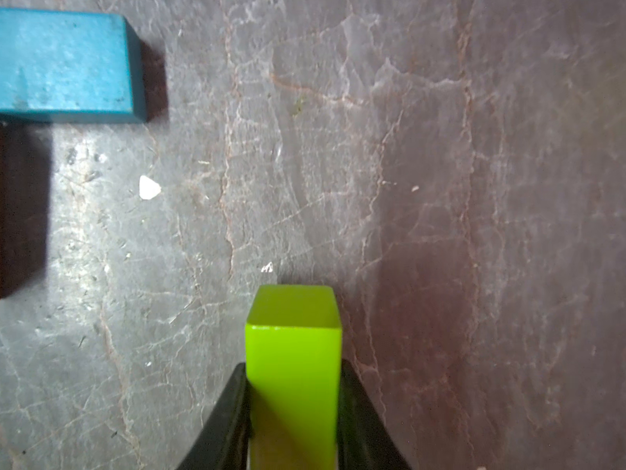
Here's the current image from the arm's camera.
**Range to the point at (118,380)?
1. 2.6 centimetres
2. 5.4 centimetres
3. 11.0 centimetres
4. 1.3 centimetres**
3

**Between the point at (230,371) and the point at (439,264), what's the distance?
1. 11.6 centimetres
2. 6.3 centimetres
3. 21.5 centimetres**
1

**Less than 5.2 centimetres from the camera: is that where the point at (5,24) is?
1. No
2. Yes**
1

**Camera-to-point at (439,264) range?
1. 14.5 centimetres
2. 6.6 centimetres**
1

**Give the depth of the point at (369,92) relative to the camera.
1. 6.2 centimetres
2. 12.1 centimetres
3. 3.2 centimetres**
2

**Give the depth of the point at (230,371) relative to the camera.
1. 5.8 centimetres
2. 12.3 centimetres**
2

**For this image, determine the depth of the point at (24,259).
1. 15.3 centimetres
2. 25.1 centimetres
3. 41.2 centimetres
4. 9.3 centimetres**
4

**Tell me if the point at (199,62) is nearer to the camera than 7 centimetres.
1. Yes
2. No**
2

